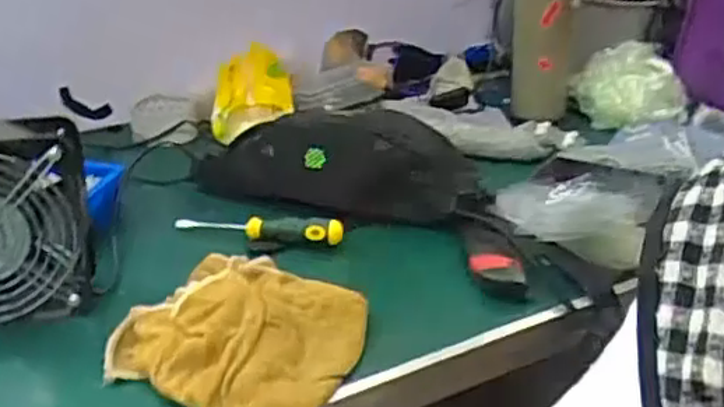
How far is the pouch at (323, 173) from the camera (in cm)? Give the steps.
Endpoints: (197, 162), (484, 194)
True span: about 29.1 cm
Span in the image = sqrt((484 - 197)^2 + (194 - 162)^2) = 289 px
Focal length: about 790 px
Depth = focal length * true span / span in the image = 790 * 29.1 / 289 = 79.5 cm
